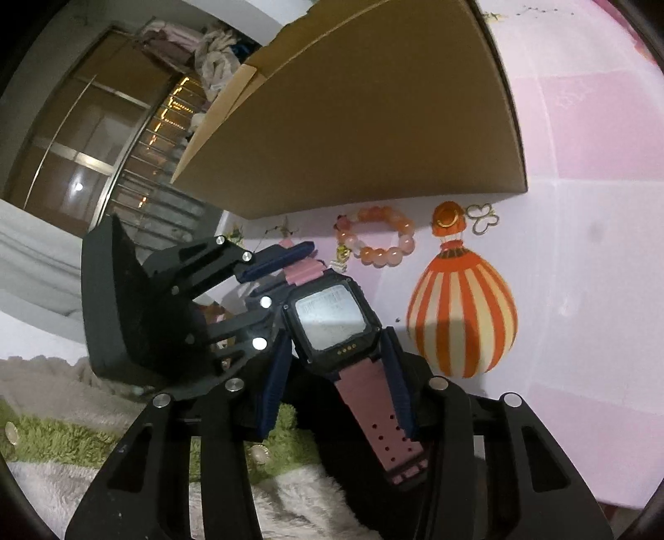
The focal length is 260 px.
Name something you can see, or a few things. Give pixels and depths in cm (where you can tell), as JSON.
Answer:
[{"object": "orange-and-white bead bracelet", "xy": [377, 236]}, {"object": "tall cardboard box", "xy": [353, 116]}, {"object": "black digital watch", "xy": [336, 320], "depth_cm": 11.1}, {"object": "green shaggy mat", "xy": [62, 440]}, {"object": "pink table cover", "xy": [581, 207]}, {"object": "white fluffy blanket", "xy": [290, 506]}]

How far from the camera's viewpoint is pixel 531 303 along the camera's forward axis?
0.302 ft

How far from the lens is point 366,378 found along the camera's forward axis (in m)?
0.104

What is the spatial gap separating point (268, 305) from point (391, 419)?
9.4cm

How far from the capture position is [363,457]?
12.9cm

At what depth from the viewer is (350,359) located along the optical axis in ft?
0.343

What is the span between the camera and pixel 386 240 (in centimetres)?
15.5

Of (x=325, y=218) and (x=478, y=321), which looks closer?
(x=478, y=321)

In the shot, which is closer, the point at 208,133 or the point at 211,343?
the point at 211,343

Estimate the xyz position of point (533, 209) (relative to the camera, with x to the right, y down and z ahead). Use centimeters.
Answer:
(9.8, -3.2, 9.8)

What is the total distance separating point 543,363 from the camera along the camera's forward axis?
0.266 feet

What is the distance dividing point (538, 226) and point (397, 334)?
0.095 meters

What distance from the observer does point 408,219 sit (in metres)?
0.147

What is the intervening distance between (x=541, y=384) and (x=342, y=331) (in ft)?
0.317

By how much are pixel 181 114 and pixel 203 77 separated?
417 mm

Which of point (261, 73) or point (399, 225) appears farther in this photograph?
point (261, 73)

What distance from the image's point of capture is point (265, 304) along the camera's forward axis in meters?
0.149

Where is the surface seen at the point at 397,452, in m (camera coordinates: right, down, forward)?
(0.025, 0.077, 0.088)
